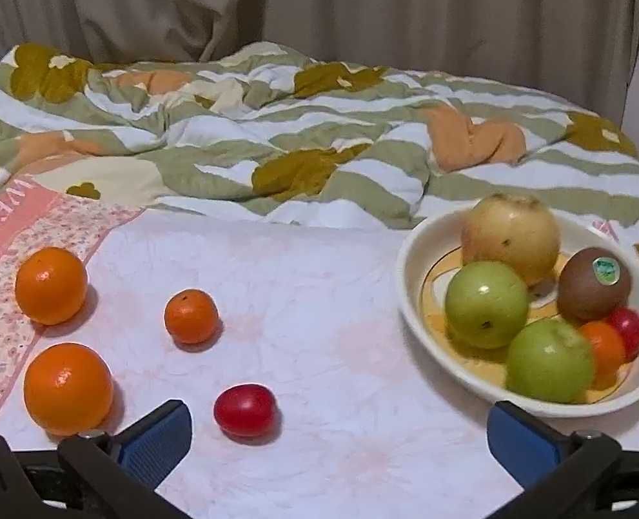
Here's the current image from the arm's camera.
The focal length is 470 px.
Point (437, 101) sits 0.98m from the camera.
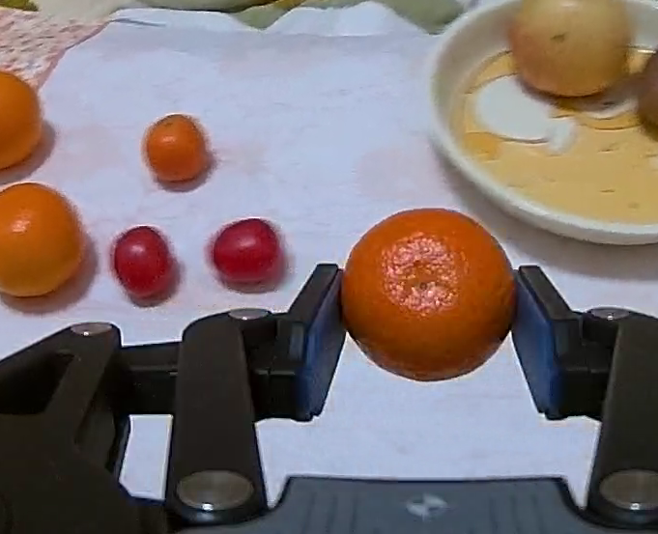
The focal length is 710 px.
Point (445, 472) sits 0.28m from the camera.
